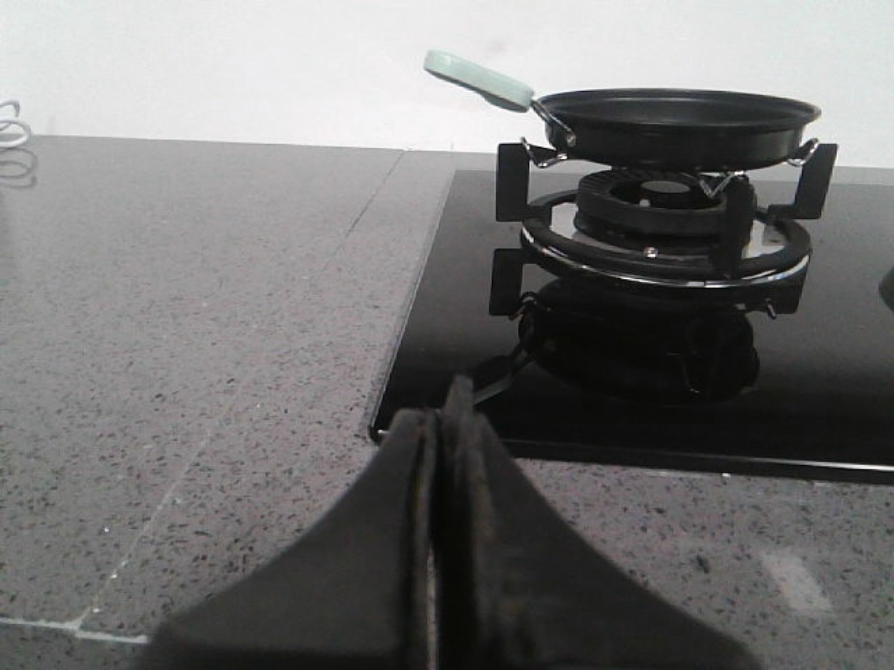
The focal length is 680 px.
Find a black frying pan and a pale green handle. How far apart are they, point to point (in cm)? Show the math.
Black frying pan: at (736, 136), depth ≈ 34.8 cm
Pale green handle: at (500, 90), depth ≈ 37.0 cm
Offset in the image plane ≈ 12.1 cm
Depth offset = 37.0 - 34.8 = 2.2 cm
Straight-line distance = √(offset in the image plane² + depth offset²) = √(12.1² + 2.2²) = 12.3 cm
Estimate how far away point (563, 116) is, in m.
0.39
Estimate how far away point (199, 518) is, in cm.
21.5
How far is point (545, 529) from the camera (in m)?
0.07
